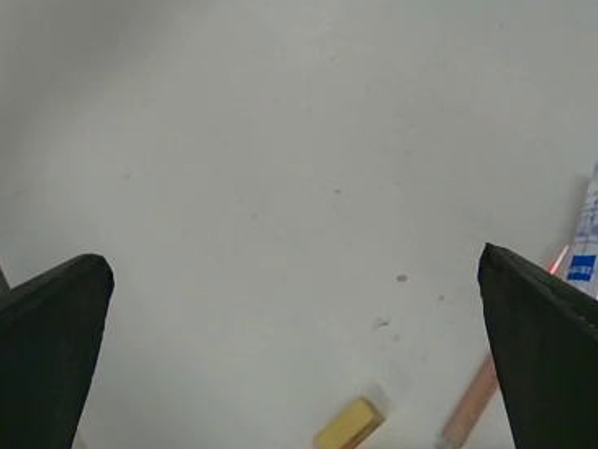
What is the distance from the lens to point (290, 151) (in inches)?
16.66

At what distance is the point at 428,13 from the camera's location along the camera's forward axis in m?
0.424

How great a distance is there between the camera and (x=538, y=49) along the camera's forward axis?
0.383 m

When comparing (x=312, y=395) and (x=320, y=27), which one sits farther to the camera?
(x=320, y=27)

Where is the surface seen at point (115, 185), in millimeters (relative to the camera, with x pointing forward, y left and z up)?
(471, 132, 28)

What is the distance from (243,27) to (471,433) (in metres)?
0.327

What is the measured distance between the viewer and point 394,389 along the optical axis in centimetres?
34.1

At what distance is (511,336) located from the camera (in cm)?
12.7

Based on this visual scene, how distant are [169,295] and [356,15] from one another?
0.753 feet

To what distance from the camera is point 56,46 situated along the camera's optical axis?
0.561 metres

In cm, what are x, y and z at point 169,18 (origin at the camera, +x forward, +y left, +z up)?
(52.0, 10.5, 16.8)

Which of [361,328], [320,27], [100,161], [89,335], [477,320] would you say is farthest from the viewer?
[100,161]

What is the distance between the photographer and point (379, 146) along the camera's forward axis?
1.309 feet

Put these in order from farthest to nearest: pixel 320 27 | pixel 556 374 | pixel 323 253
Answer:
pixel 320 27 > pixel 323 253 > pixel 556 374

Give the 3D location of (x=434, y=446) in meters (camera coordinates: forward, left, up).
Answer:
(0.323, -0.067, -0.109)

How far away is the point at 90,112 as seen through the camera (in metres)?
0.511

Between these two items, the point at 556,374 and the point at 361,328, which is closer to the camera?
the point at 556,374

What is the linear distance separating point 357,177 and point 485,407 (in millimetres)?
151

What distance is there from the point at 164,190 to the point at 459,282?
21.4cm

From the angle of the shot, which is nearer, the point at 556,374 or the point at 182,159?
the point at 556,374

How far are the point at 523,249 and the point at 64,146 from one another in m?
0.353

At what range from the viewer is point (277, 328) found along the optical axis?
1.243ft

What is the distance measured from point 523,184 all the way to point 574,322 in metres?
0.274
